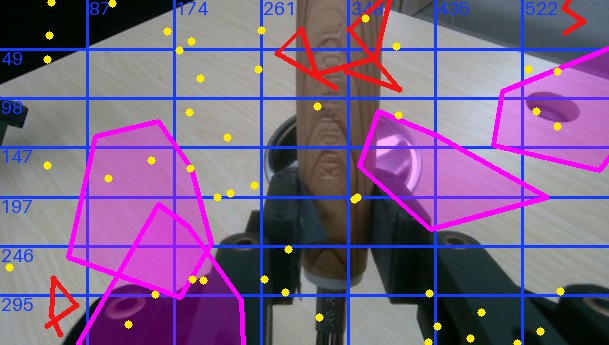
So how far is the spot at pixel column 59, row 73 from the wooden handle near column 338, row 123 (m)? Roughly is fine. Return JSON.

{"answer_m": 0.49}

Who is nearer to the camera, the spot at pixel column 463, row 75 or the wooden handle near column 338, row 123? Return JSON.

{"answer": "wooden handle near column 338, row 123"}

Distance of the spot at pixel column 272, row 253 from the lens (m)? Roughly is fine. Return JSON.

{"answer_m": 0.07}

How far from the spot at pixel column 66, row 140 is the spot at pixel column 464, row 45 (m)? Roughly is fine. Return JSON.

{"answer_m": 0.49}

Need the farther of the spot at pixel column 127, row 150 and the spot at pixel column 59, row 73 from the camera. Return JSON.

{"answer": "spot at pixel column 59, row 73"}

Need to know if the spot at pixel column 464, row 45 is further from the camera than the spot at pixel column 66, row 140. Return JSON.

{"answer": true}

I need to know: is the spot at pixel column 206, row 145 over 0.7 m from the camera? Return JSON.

{"answer": false}

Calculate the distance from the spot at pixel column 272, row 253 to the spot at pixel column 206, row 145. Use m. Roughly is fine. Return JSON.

{"answer_m": 0.27}

